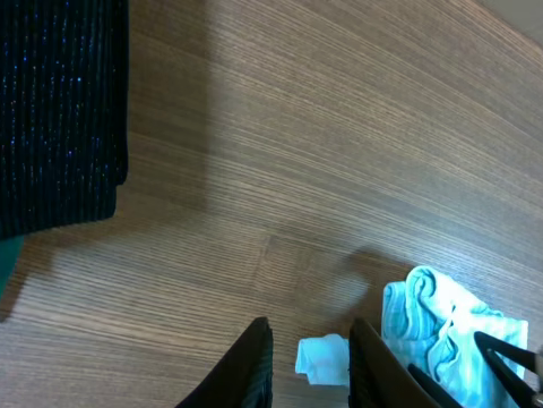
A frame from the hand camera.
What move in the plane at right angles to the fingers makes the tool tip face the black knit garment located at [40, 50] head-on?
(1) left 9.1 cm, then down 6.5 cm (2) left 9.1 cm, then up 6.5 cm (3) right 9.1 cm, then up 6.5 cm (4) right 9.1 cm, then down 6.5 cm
2
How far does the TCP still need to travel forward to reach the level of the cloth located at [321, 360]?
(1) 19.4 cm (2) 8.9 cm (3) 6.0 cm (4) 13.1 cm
4
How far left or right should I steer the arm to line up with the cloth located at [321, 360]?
right 0.7 cm
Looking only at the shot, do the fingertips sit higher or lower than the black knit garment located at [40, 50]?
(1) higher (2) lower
2
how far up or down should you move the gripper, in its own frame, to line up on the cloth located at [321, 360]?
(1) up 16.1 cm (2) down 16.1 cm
2
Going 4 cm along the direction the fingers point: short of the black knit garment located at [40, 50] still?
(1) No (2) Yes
2
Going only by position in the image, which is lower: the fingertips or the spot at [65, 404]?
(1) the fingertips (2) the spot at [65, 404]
2
